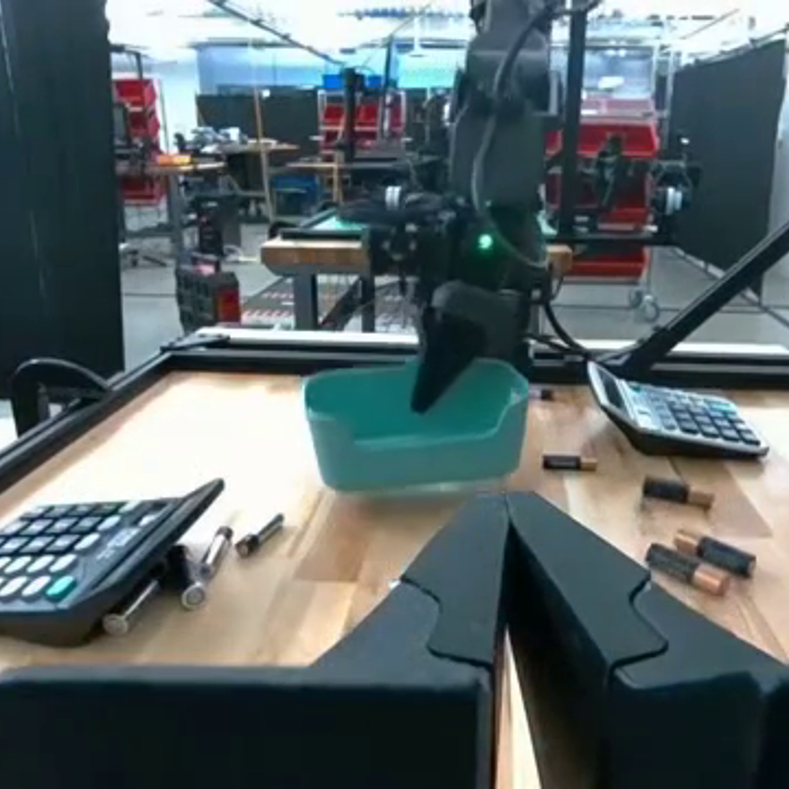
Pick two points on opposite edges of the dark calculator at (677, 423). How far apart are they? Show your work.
True size ≈ 13.8 cm
Edge pixels: (598, 402), (767, 448)
Size in the image = √((767 − 598)² + (448 − 402)²) = 175 px
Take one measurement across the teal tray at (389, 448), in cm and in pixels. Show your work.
True size ≈ 14.6 cm
Edge pixels: (312, 434), (524, 413)
Size in the image = √((524 − 312)² + (434 − 413)²) = 213 px
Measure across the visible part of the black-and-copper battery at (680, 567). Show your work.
True size ≈ 4.8 cm
Edge pixels: (646, 553), (725, 586)
Size in the image = √((725 − 646)² + (586 − 553)²) = 86 px
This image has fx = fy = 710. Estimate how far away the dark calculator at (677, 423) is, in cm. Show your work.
Distance = focal length × true size ÷ size in the image = 710 × 13.8 ÷ 175 = 56.0 cm
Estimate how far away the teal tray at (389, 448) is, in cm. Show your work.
Distance = focal length × true size ÷ size in the image = 710 × 14.6 ÷ 213 = 48.7 cm
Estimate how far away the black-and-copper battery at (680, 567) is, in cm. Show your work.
Distance = focal length × true size ÷ size in the image = 710 × 4.8 ÷ 86 = 39.6 cm
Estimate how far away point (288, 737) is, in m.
0.035
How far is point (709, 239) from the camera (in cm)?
504.9
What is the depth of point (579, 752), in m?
0.070
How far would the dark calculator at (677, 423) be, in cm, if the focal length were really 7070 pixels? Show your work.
Distance = focal length × true size ÷ size in the image = 7070 × 13.8 ÷ 175 = 557.5 cm
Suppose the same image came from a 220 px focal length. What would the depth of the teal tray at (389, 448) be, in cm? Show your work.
Distance = focal length × true size ÷ size in the image = 220 × 14.6 ÷ 213 = 15.1 cm
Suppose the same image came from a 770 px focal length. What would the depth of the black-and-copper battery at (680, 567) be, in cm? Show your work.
Distance = focal length × true size ÷ size in the image = 770 × 4.8 ÷ 86 = 43.0 cm
